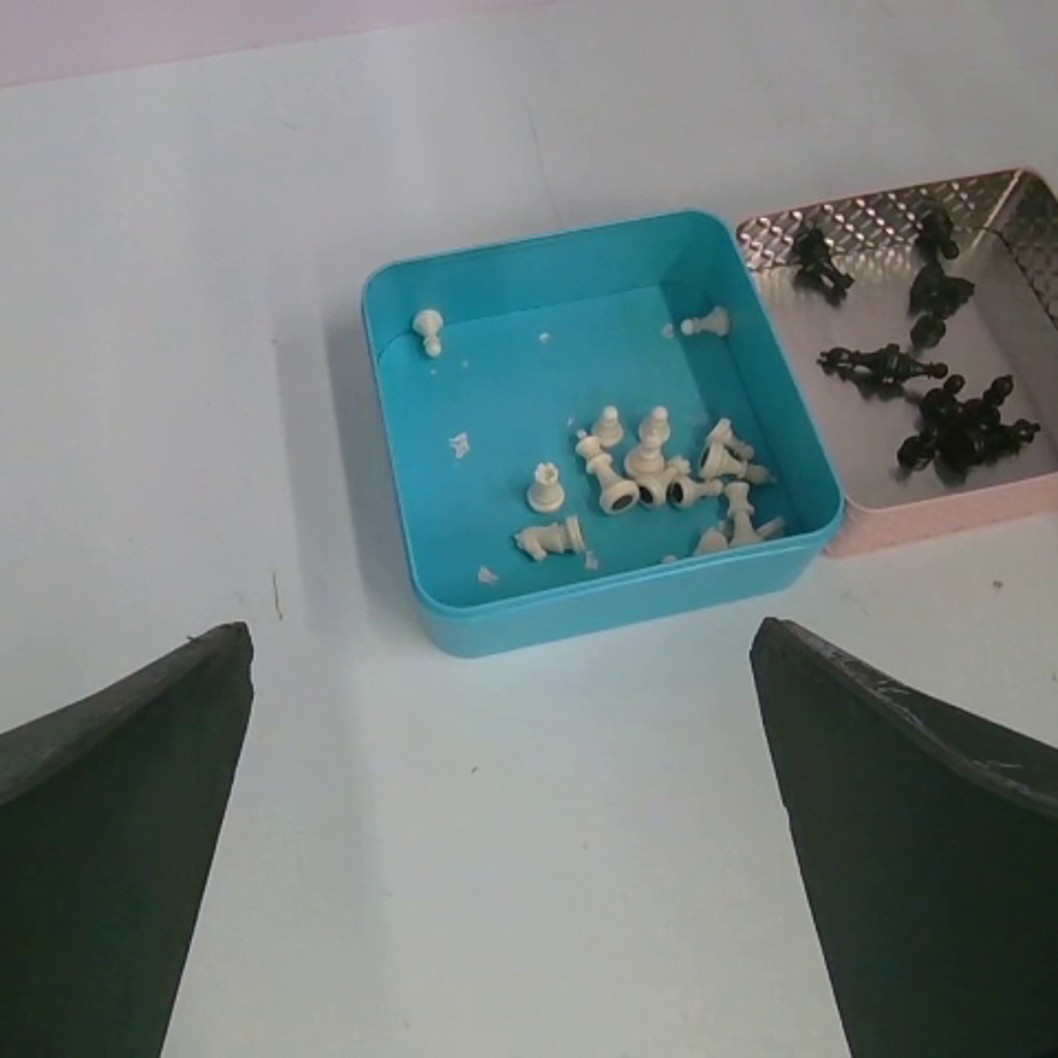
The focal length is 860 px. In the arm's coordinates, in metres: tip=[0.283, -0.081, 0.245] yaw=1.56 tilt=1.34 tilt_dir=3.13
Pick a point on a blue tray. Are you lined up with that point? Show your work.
Blue tray: pixel (558, 331)
Where the gripper would land if lowered straight down: (526, 825)
Error right in the image ≈ 0.021 m
Error up in the image ≈ 0.251 m
Image right, in the arm's axes = (cos(yaw), sin(yaw)) = (cos(1.56), sin(1.56)) = (0.011, 1.000)
Image up, in the arm's axes = (-sin(yaw), cos(yaw)) = (-1.000, 0.011)
Move = error right × image right + error up × image up = 0.021 × (0.011, 1.000) + 0.251 × (-1.000, 0.011) = (-0.251, 0.024) m
Target = tip + move = (0.283, -0.081) + (-0.251, 0.024) = (0.032, -0.057) m
Length of the move = √((-0.251)² + 0.024²) = 0.252 m
Lined up (within 0.02 m)? 0.252 ≥ 0.02, so no
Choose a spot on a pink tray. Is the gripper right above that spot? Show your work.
Pink tray: pixel (1052, 320)
Where the gripper would land if lowered straight down: (526, 825)
Error right in the image ≈ 0.283 m
Error up in the image ≈ 0.250 m
Image right, in the arm's axes = (cos(yaw), sin(yaw)) = (cos(1.56), sin(1.56)) = (0.011, 1.000)
Image up, in the arm's axes = (-sin(yaw), cos(yaw)) = (-1.000, 0.011)
Move = error right × image right + error up × image up = 0.283 × (0.011, 1.000) + 0.250 × (-1.000, 0.011) = (-0.247, 0.286) m
Target = tip + move = (0.283, -0.081) + (-0.247, 0.286) = (0.036, 0.205) m
Length of the move = √((-0.247)² + 0.286²) = 0.378 m
Lined up (within 0.02 m)? 0.378 ≥ 0.02, so no
